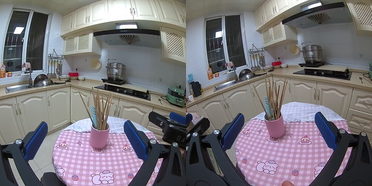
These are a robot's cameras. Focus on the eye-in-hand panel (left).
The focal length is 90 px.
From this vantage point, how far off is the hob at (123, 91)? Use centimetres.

roughly 112.1 cm

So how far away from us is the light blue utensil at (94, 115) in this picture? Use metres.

roughly 0.411 m

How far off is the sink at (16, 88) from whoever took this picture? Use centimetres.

roughly 100.3 cm

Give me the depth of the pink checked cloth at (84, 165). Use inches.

roughly 10.9 in

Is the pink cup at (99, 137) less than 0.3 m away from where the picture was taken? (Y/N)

N

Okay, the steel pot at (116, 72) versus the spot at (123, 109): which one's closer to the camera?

the spot at (123, 109)

